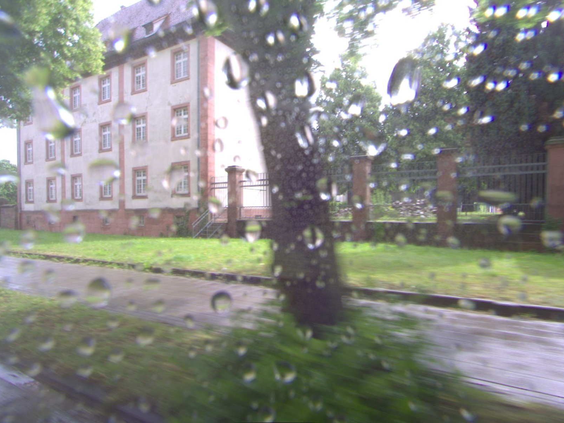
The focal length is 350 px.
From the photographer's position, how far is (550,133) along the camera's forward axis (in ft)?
39.1

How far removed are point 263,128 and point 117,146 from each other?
24.3 m

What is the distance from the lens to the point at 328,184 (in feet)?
8.27

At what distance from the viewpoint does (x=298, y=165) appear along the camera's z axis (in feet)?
8.05

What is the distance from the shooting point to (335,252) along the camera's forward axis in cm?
246

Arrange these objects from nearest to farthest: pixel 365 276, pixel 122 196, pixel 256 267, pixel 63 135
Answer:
pixel 365 276, pixel 256 267, pixel 122 196, pixel 63 135

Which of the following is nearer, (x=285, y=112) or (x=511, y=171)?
(x=285, y=112)

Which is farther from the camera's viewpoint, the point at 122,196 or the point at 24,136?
the point at 24,136

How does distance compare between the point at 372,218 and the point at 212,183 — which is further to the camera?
the point at 212,183

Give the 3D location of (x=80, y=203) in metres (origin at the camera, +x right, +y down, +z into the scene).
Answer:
(-15.41, -0.62, 26.22)

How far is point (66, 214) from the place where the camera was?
27.1 meters

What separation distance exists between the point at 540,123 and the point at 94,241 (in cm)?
1784

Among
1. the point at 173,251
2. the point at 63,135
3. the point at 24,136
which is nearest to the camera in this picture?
the point at 173,251

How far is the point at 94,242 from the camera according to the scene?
1447cm

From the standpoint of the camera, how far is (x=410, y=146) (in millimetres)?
28858

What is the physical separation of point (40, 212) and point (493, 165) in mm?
32980

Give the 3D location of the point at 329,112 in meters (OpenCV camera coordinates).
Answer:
(0.34, -0.67, 2.45)

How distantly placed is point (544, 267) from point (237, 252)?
7.63 metres

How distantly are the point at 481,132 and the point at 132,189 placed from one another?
66.1 ft

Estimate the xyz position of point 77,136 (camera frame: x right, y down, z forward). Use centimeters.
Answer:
(-1590, -562, 2676)

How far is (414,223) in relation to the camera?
13.9 m

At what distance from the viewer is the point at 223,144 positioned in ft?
67.7

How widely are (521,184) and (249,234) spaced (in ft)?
38.8
